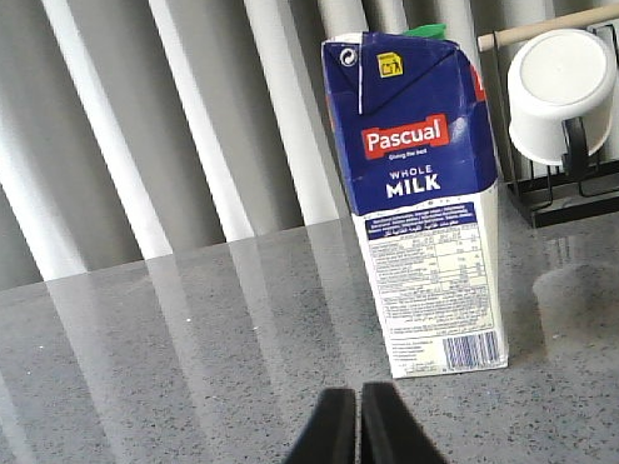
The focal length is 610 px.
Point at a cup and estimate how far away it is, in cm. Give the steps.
Location: (563, 71)
Edge pixels: (552, 164), (567, 29)
Size in the image = sqrt((567 - 552)^2 + (164 - 29)^2) = 136 px
Real size: about 11.9 cm
Depth = focal length * real size / size in the image = 610 * 11.9 / 136 = 53.4 cm
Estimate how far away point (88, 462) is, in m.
0.379
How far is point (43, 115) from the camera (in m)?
0.784
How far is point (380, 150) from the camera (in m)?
0.338
